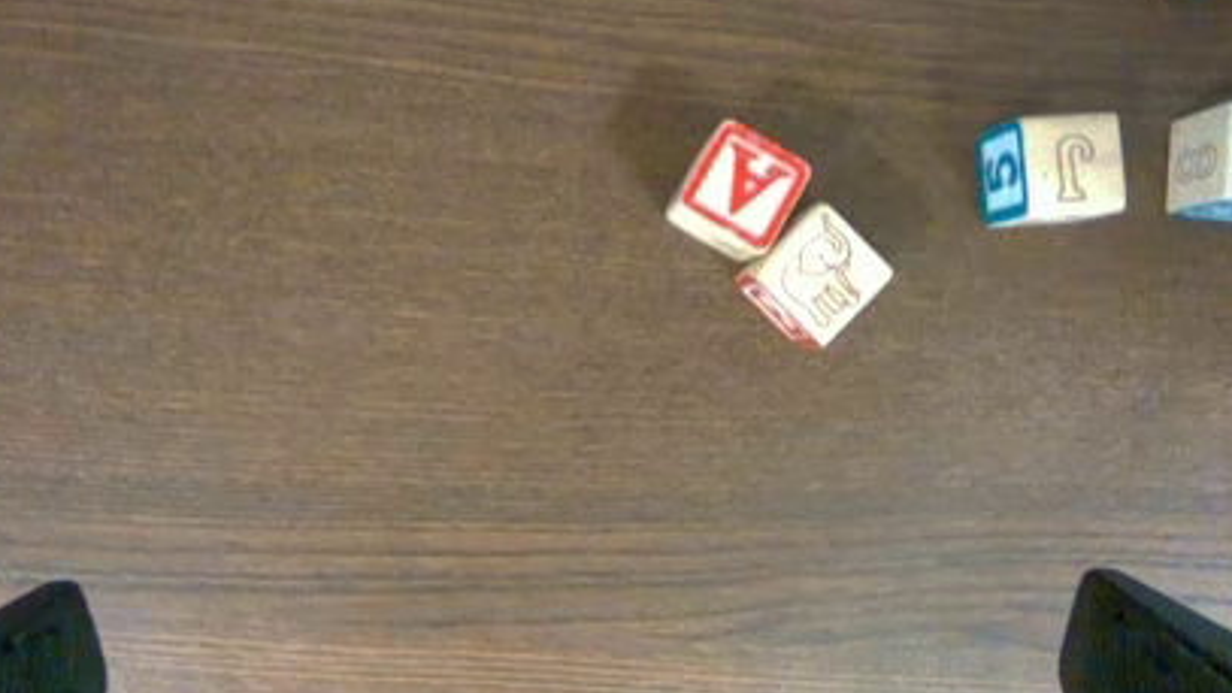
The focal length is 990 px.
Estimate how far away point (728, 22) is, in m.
0.322
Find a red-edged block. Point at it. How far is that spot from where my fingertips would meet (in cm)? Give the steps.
Where the fingertips would meet: at (580, 632), depth: about 9.5 cm
Red-edged block: at (740, 195), depth: about 28.6 cm
Forward = object depth - fingertip depth = 28.6 - 9.5 = 19.1 cm
Right of the fingertips: about 4.4 cm
Down from the fingertips: about -6.0 cm
Distance = sqrt(forward^2 + right^2 + down^2) = sqrt(19.1^2 + 4.4^2 + (-6.0)^2) = 20.5 cm
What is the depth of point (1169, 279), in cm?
32.4
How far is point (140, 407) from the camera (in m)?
0.301
